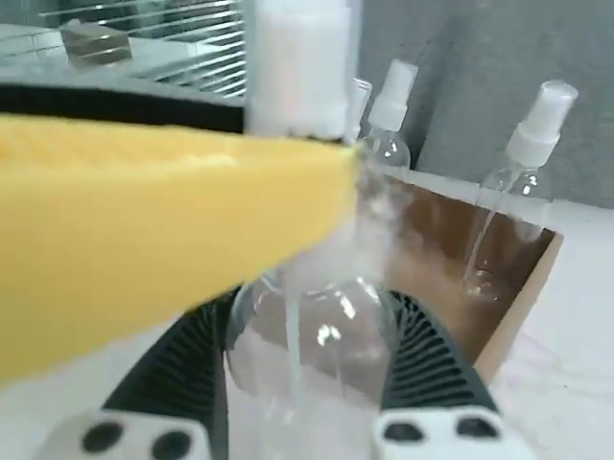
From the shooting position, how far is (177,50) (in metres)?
0.968

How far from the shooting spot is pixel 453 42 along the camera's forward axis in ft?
1.395

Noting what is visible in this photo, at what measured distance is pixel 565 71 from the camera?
1.303ft

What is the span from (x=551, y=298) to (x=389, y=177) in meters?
0.146

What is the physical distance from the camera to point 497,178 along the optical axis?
273mm

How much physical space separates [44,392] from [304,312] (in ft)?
0.752

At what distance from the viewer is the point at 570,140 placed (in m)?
0.429

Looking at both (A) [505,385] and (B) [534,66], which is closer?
(A) [505,385]

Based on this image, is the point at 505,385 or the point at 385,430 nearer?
the point at 385,430

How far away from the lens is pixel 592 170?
0.436 meters

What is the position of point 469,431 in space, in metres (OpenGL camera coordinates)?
(0.026, -0.035, -0.074)

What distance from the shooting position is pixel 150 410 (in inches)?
3.09

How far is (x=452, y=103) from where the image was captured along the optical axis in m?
0.459

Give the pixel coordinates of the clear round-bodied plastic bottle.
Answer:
(308, 334)

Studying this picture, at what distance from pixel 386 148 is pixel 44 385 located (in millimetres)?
273

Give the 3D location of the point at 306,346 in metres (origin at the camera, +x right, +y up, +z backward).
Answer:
(-0.002, -0.028, -0.104)

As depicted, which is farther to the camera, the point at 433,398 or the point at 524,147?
the point at 524,147

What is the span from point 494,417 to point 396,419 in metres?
0.018
